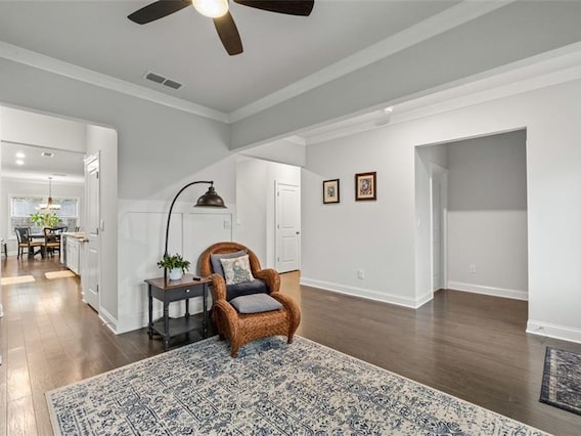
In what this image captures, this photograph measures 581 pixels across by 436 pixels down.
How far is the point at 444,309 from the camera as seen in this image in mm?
4090

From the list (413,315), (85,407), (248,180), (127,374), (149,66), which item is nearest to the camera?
(85,407)

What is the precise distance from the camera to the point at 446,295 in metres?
4.84

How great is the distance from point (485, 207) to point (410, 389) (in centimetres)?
376

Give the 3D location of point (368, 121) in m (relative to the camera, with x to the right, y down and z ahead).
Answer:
(1.14, -1.41, 4.45)

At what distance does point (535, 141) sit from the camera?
3.30 meters

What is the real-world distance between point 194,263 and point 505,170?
4728 mm

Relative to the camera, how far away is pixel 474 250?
499cm

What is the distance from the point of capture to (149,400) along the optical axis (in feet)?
6.52

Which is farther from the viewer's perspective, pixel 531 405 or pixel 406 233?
pixel 406 233

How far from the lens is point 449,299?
4595mm

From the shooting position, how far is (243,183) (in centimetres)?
602

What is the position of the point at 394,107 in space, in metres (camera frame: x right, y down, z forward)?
(1.34, -1.43, 3.98)

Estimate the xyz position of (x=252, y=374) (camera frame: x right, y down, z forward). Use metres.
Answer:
(-0.30, 1.21, 2.33)

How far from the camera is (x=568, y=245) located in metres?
3.12

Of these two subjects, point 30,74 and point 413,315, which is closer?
point 30,74

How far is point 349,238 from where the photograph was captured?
15.8 ft

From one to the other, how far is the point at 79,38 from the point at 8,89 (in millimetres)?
773

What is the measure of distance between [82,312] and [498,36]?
4.97 metres

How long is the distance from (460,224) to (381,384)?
379 centimetres

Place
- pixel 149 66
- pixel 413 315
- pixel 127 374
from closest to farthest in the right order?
1. pixel 127 374
2. pixel 149 66
3. pixel 413 315

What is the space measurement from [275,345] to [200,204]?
1621mm

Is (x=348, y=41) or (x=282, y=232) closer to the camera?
(x=348, y=41)
